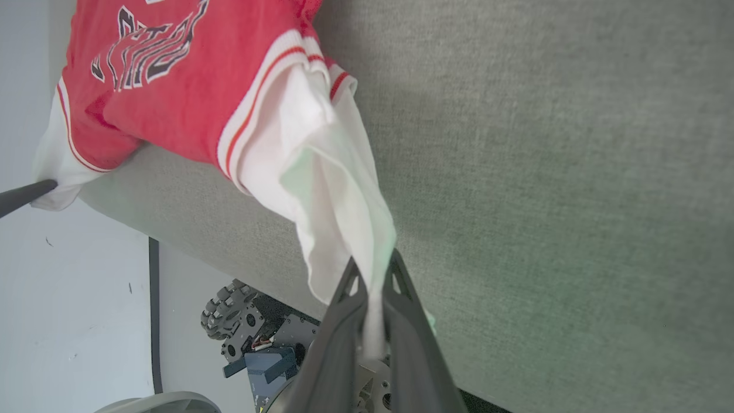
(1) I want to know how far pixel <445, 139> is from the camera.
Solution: 4.9 in
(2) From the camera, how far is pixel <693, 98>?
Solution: 3.3 in
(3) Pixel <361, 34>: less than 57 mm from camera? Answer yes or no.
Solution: no
